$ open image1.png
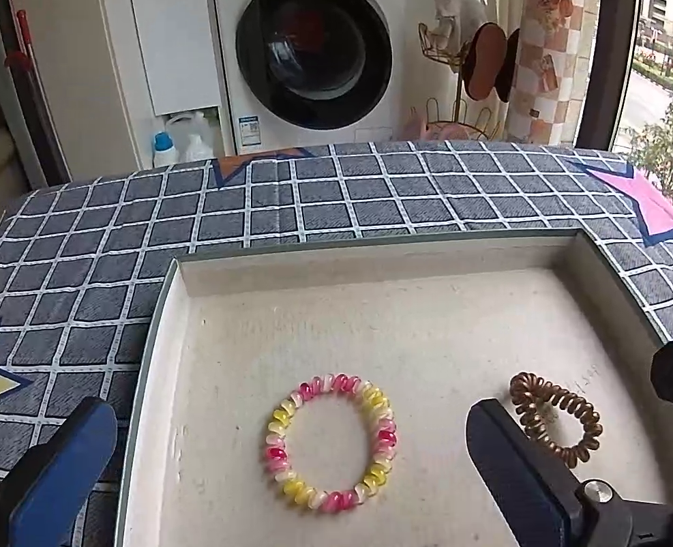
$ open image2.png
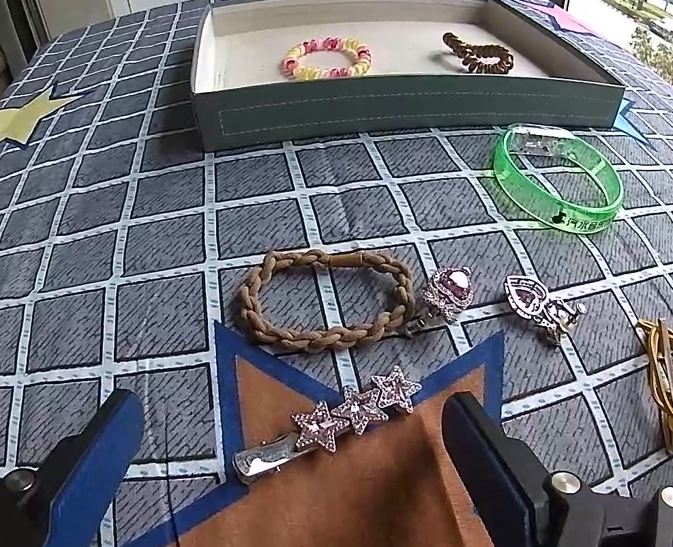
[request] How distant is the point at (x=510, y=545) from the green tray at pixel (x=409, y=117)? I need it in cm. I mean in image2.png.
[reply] Going straight from the green tray at pixel (x=409, y=117) to the point at (x=510, y=545) covers 20.9 centimeters.
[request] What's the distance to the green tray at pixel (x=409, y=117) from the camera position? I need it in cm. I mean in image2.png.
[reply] The distance from the camera to the green tray at pixel (x=409, y=117) comes out to 22.2 centimeters.
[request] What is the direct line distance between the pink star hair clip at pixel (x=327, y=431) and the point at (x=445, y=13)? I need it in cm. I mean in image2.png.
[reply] The direct distance between the pink star hair clip at pixel (x=327, y=431) and the point at (x=445, y=13) works out to 41.2 centimeters.
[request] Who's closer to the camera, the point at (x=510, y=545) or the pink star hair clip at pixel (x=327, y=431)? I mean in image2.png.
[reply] Between the point at (x=510, y=545) and the pink star hair clip at pixel (x=327, y=431), the lens is nearest to the point at (x=510, y=545).
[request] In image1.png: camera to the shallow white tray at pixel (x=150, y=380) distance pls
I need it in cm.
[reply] From the lens, the shallow white tray at pixel (x=150, y=380) is about 18.9 centimeters away.
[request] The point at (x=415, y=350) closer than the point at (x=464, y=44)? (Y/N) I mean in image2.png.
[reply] Y
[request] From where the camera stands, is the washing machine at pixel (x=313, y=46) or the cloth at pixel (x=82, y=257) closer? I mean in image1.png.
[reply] Of the washing machine at pixel (x=313, y=46) and the cloth at pixel (x=82, y=257), the lower depth value goes to the cloth.
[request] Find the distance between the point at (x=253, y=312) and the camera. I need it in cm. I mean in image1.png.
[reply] The distance between the lens and the point at (x=253, y=312) is 25.9 centimeters.
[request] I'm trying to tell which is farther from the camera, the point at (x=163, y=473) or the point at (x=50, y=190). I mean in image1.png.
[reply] Comparing the point at (x=163, y=473) with the point at (x=50, y=190), the object at greater depth is the point at (x=50, y=190).
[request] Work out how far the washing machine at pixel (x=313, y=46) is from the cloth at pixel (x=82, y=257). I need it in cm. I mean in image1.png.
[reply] The straight-line distance between the washing machine at pixel (x=313, y=46) and the cloth at pixel (x=82, y=257) is 105.0 centimeters.
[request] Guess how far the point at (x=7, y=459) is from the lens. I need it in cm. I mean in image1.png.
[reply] The camera is separated from the point at (x=7, y=459) by 17.0 centimeters.
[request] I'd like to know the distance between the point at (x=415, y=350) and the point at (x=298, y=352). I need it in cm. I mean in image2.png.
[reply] Going straight from the point at (x=415, y=350) to the point at (x=298, y=352) covers 4.1 centimeters.
